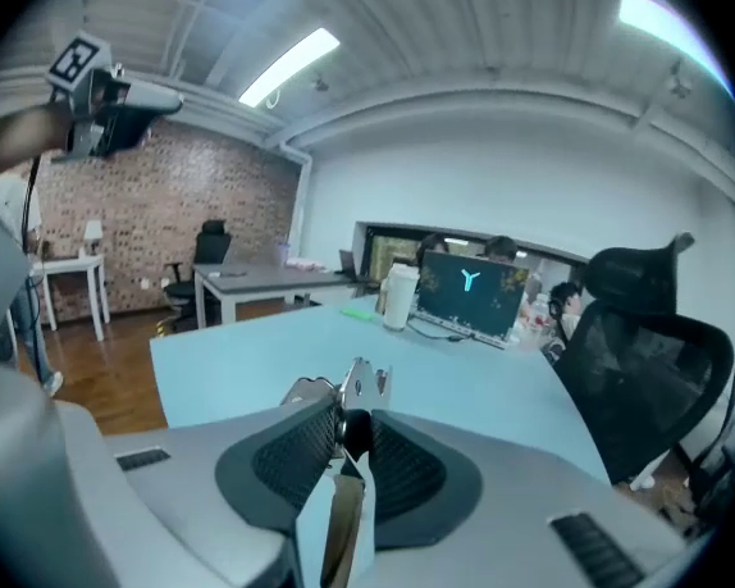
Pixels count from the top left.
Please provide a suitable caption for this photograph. A gripper holds an object before a pale blue table in an office.
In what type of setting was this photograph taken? An indoor office or workspace.
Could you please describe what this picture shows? The picture shows a wide-angle view from a gripper holding an object, with tables, black office chairs, a white cup, a dark screen bearing a Y-shaped logo, and several people in a room with a brick-patterned wall.
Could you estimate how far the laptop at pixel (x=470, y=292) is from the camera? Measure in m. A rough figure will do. about 0.6 meters
